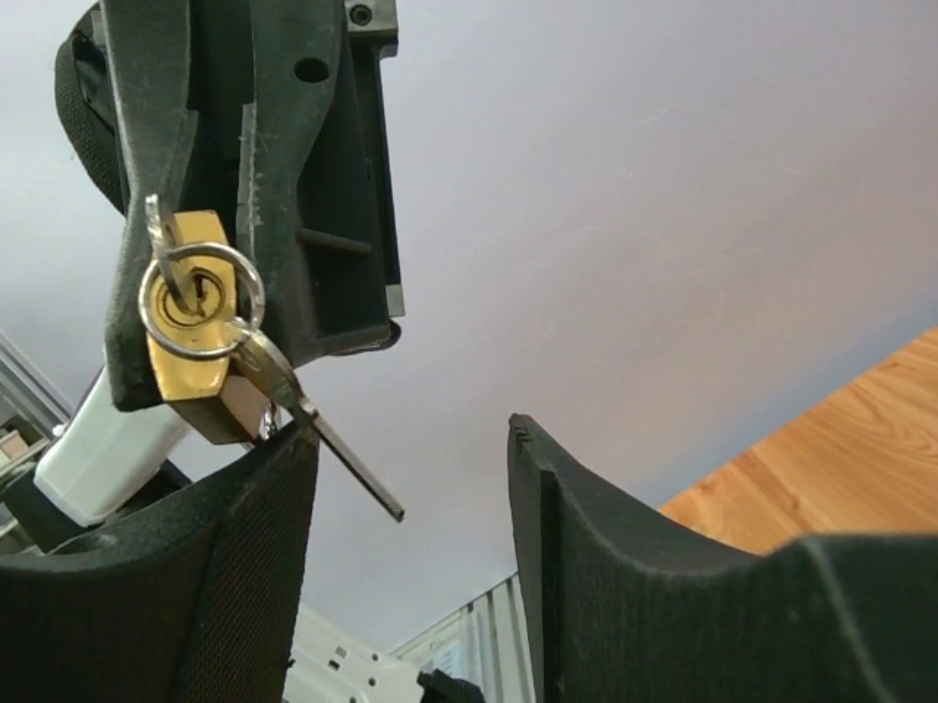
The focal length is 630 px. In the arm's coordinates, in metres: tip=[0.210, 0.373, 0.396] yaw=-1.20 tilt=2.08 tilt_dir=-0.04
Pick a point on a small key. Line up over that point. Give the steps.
Small key: at (266, 369)
Where the gripper would land: (414, 430)
Offset right in the picture ~ 0.002 m
Offset up in the picture ~ -0.056 m (measured in the arm's xy plane; from this camera angle, the point appears above the landing spot)
Picture right, in the arm's axes = (cos(yaw), sin(yaw)) = (cos(-1.20), sin(-1.20)) = (0.362, -0.932)
Picture up, in the arm's axes = (-sin(yaw), cos(yaw)) = (0.932, 0.362)
Move = offset right * picture right + offset up * picture up = 0.002 * (0.362, -0.932) + (-0.056) * (0.932, 0.362) = (-0.051, -0.022) m
Target = tip + move = (0.210, 0.373) + (-0.051, -0.022) = (0.159, 0.351) m
Distance to move = sqrt((-0.051)**2 + (-0.022)**2) = 0.056 m
Lined up already (within 0.02 m)? 0.056 >= 0.02, so no
